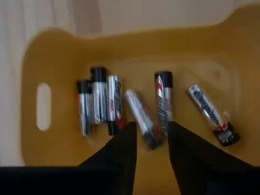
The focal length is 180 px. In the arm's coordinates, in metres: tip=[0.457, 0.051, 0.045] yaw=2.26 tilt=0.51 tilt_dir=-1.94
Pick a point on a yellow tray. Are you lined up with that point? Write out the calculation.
Yellow tray: pixel (41, 49)
Spot straight below the gripper: (156, 127)
Error right in the picture ≈ -0.068 m
Error up in the picture ≈ 0.052 m
Picture right, in the arm's axes = (cos(yaw), sin(yaw)) = (cos(2.26), sin(2.26)) = (-0.636, 0.772)
Picture up, in the arm's axes = (-sin(yaw), cos(yaw)) = (-0.772, -0.636)
Move = error right * picture right + error up * picture up = -0.068 * (-0.636, 0.772) + 0.052 * (-0.772, -0.636) = (0.003, -0.086) m
New position = tip + move = (0.457, 0.051) + (0.003, -0.086) = (0.460, -0.035) m
Distance to move = sqrt(0.003^2 + (-0.086)^2) = 0.086 m
Lined up (within 0.02 m)? 0.086 >= 0.02, so no
